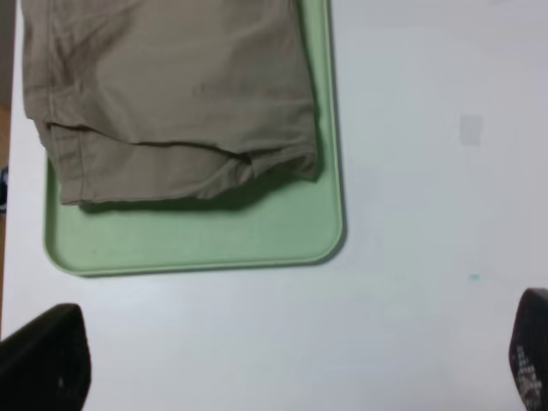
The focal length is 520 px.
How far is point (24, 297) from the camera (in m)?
0.458
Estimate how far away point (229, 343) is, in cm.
44.5
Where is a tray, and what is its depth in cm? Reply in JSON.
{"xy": [198, 243], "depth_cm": 46.0}
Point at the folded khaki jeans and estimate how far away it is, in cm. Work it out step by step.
Pixel: (171, 111)
Edges: (24, 102), (312, 99)
Size in the image = sqrt((312 - 24)^2 + (102 - 99)^2) = 288 px
True size ≈ 23.6 cm
Distance = focal length * true size / size in the image = 520 * 23.6 / 288 = 42.6 cm
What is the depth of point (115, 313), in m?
0.453
